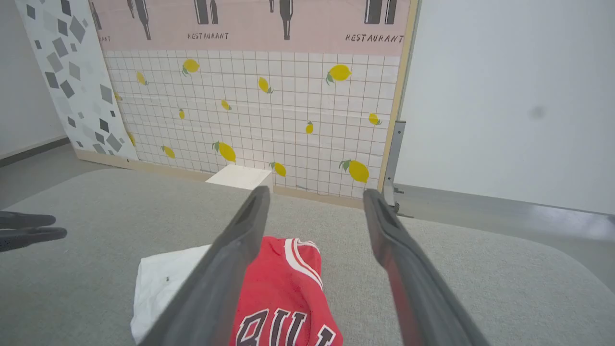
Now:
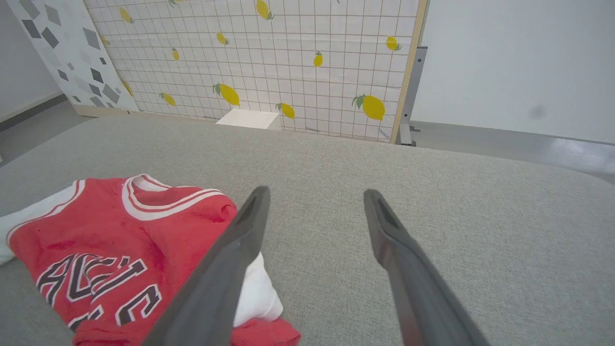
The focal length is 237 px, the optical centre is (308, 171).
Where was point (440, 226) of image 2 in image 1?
hidden
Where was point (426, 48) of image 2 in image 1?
[405, 122]
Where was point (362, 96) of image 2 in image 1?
[348, 160]
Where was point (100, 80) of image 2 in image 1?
[106, 129]
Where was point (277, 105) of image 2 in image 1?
[271, 164]
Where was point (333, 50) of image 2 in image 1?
[322, 121]
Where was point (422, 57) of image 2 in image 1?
[401, 130]
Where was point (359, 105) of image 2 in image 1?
[345, 169]
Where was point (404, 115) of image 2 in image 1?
[388, 178]
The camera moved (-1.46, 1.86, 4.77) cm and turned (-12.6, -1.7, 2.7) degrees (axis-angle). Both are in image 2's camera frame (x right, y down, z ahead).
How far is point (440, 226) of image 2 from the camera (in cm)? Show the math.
Same point in image 1: hidden, so can't triangulate
Depth ~ 26.4 cm
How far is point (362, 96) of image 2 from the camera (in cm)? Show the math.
Same point in image 1: (348, 160)
Lens distortion: small
With the camera's turn undone = (348, 160) rotated by (12.6, 1.7, -2.7) degrees = (355, 104)
Disparity in y = 104 - 96 = 8 px, too small to triangulate
Depth ~ 84.7 cm
